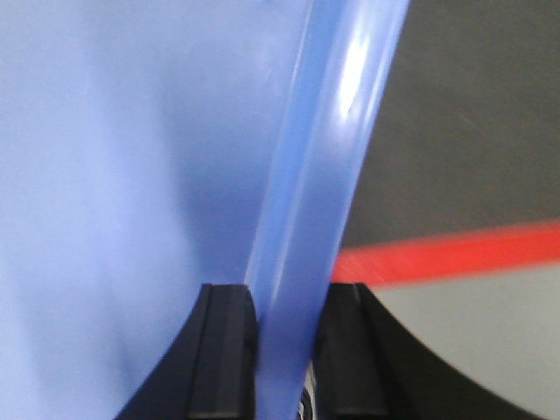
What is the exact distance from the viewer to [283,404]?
0.350ft

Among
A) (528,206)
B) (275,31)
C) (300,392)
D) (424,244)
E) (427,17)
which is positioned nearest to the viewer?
(300,392)

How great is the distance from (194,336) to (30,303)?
13.5 centimetres

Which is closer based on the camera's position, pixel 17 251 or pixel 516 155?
pixel 17 251

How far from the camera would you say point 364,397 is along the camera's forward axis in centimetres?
7.3

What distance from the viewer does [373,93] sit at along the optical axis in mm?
112

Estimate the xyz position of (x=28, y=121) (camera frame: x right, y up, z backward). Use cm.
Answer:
(-10.2, 3.0, -17.7)

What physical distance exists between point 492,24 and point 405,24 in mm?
64

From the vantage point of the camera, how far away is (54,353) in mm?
189

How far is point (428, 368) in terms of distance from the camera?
0.074 metres

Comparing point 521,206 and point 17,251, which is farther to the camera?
point 521,206

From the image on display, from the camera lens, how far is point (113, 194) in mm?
182

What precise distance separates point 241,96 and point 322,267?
0.097m

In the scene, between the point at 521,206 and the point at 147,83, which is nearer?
the point at 147,83

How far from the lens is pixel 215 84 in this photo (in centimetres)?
17.7

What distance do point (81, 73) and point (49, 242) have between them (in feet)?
0.235

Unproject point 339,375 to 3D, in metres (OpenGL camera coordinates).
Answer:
(0.011, -0.032, -0.078)

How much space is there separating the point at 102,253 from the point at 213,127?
0.233 feet

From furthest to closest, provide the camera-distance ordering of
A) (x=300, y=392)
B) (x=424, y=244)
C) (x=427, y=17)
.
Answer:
(x=427, y=17) > (x=424, y=244) > (x=300, y=392)

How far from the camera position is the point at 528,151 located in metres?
0.305

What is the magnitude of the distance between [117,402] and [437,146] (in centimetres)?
25.0

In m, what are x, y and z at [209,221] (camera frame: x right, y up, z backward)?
(-0.030, -0.011, -0.186)

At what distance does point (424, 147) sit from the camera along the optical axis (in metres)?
0.307
